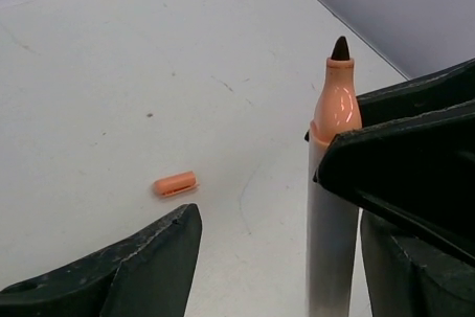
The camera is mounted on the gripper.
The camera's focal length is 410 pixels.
Operator: Horizontally speaking, is the orange marker @ (333, 259) right of the tool tip? Format: JSON
Robot: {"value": true}
Operator: How deep is the small orange cap @ (174, 184) relative to the fingertips, in the gripper's pointing direction in inches? Format: JSON
Robot: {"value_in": 6.8}
Operator: Compute the lateral displacement of the small orange cap @ (174, 184) from the center of the fingertips. (in inches) Format: JSON Count right as positive.
Robot: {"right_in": -4.6}
